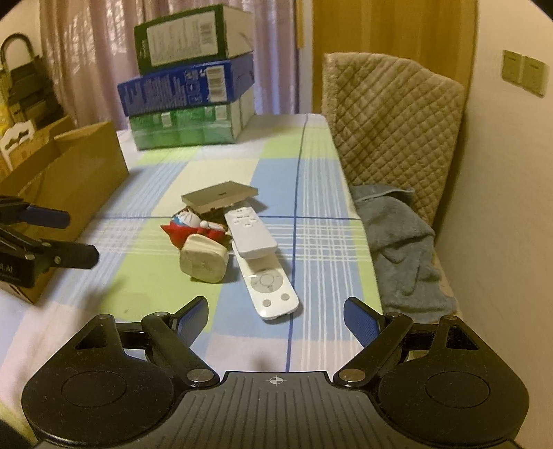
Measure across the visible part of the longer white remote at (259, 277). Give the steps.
Actual size ≈ 4.0 cm
Edge pixels: (246, 283), (282, 269)
Size in pixels = √((282 − 246)² + (283 − 269)²) = 39 px
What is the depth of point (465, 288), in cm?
65.1
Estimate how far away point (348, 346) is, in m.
0.21
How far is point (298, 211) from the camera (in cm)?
35.9
